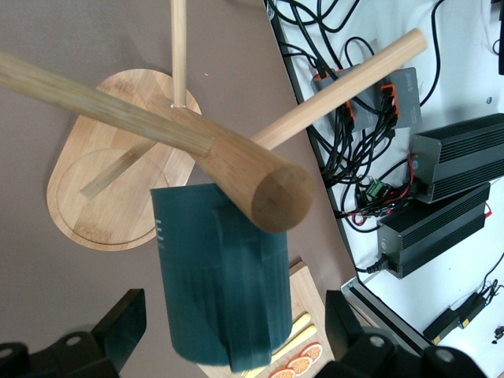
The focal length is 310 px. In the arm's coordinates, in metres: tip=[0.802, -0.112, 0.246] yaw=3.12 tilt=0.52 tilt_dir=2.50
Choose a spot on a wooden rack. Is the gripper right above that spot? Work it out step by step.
Wooden rack: pixel (237, 161)
Going straight down, the gripper lands at: (235, 307)
Offset right in the image ≈ -0.004 m
Offset up in the image ≈ 0.088 m
Image right, in the arm's axes = (cos(yaw), sin(yaw)) = (cos(3.12), sin(3.12)) = (-1.000, 0.022)
Image up, in the arm's axes = (-sin(yaw), cos(yaw)) = (-0.022, -1.000)
Move = offset right · image right + offset up · image up = -0.004 · (-1.000, 0.022) + 0.088 · (-0.022, -1.000) = (0.002, -0.088) m
Target = tip + move = (0.802, -0.112) + (0.002, -0.088) = (0.804, -0.200) m
Distance to move = √(0.002² + (-0.088)²) = 0.088 m
Lined up (within 0.02 m)? 0.088 ≥ 0.02, so no
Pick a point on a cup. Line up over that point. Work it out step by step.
Cup: pixel (224, 276)
Going straight down, the gripper lands at: (235, 307)
Offset right in the image ≈ -0.010 m
Offset up in the image ≈ 0.035 m
Image right, in the arm's axes = (cos(yaw), sin(yaw)) = (cos(3.12), sin(3.12)) = (-1.000, 0.022)
Image up, in the arm's axes = (-sin(yaw), cos(yaw)) = (-0.022, -1.000)
Move = offset right · image right + offset up · image up = -0.010 · (-1.000, 0.022) + 0.035 · (-0.022, -1.000) = (0.009, -0.035) m
Target = tip + move = (0.802, -0.112) + (0.009, -0.035) = (0.811, -0.147) m
Distance to move = √(0.009² + (-0.035)²) = 0.036 m
Already lined up (within 0.02 m)? 0.036 ≥ 0.02, so no
